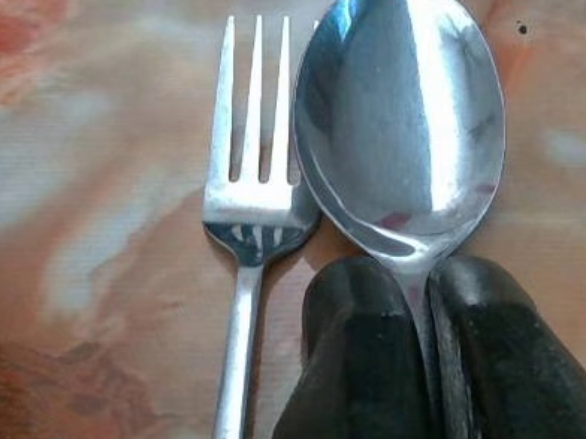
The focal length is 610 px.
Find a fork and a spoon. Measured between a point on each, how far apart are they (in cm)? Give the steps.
Fork: pixel (259, 218), depth ≈ 11.1 cm
Spoon: pixel (399, 102), depth ≈ 12.1 cm
Offset in the image plane ≈ 3.6 cm
Depth offset = 12.1 - 11.1 = 1.0 cm
Distance = √(offset in the image plane² + depth offset²) = √(3.6² + 1.0²) = 3.7 cm
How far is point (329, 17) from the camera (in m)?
0.13
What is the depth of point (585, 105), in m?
0.14
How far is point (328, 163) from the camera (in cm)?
11.8
